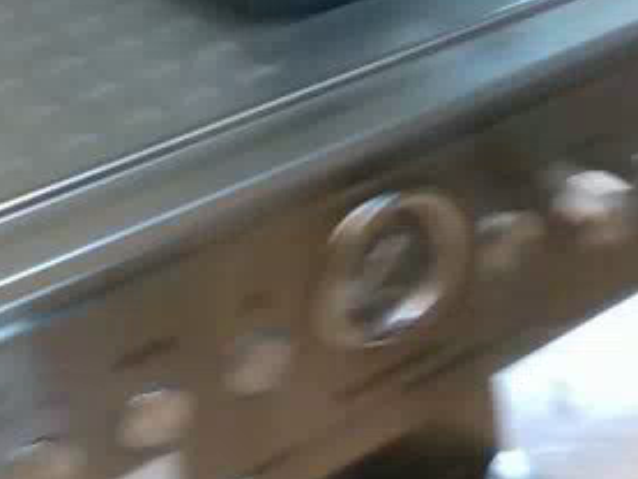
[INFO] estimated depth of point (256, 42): 14.4 inches.
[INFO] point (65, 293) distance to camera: 11.3 inches.
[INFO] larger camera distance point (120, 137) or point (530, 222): Point (530, 222).
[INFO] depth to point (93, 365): 11.7 inches.
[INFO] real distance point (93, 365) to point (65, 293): 0.8 inches.
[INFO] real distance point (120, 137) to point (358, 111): 2.2 inches.
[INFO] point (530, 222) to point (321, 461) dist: 3.4 inches.
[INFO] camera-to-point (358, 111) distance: 13.1 inches.
